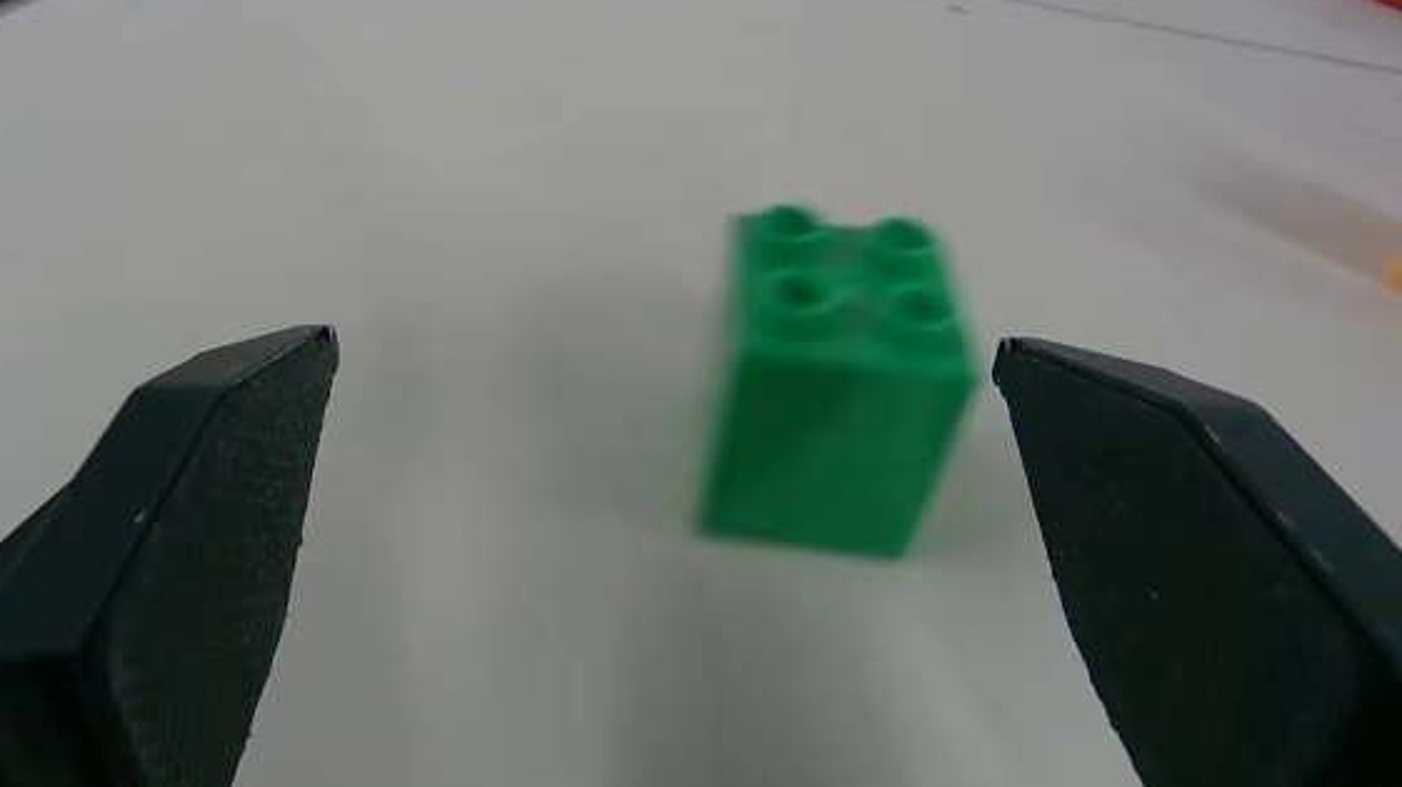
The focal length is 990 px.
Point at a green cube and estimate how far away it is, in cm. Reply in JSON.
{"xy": [833, 373], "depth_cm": 12.7}
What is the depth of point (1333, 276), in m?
0.21
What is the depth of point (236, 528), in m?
0.08
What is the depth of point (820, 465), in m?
0.14
